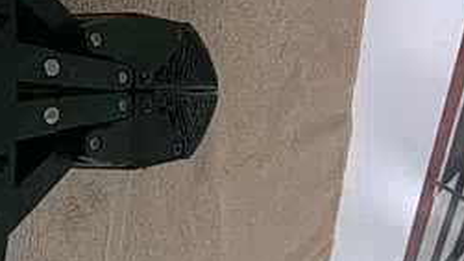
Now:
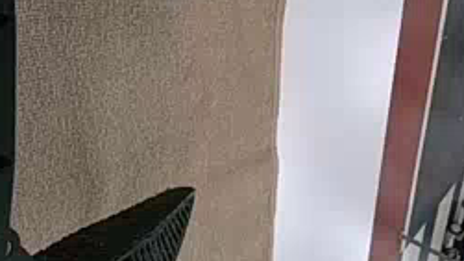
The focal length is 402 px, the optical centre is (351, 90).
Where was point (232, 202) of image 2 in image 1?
[309, 162]
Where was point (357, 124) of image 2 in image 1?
[421, 90]
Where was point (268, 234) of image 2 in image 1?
[335, 189]
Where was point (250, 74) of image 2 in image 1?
[335, 47]
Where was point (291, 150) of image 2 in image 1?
[361, 115]
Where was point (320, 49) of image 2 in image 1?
[397, 19]
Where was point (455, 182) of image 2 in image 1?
out of view
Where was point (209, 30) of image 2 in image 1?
[304, 7]
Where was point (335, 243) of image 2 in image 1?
[389, 197]
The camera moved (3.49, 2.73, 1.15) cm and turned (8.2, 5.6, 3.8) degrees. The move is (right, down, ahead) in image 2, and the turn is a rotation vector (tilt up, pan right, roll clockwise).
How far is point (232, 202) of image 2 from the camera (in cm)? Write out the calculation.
Match in image 1: (309, 162)
Lens distortion: small
Without the rotation = (309, 162) rotated by (-8.2, -5.6, -3.8) degrees = (273, 229)
Parallax in x = 273 - 232 = 41 px
Pixels from centre = 273 - 351 = -78 px
Depth = (focal length × move right - pixels from centre × move ahead) / parallax = (402 × 3.49 - (-78) × 1.15) / 41 = (1402.98 - (-89.7)) / 41 = 1492.68 / 41 = 36.4 cm
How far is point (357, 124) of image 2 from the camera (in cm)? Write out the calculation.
Match in image 1: (421, 90)
Lens distortion: small
Without the rotation = (421, 90) rotated by (-8.2, -5.6, -3.8) degrees = (383, 144)
Parallax in x = 383 - 357 = 26 px
Pixels from centre = 383 - 351 = 32 px
Depth = (focal length × move right - pixels from centre × move ahead) / parallax = (402 × 3.49 - 32 × 1.15) / 26 = (1402.98 - 36.8) / 26 = 1366.18 / 26 = 52.5 cm
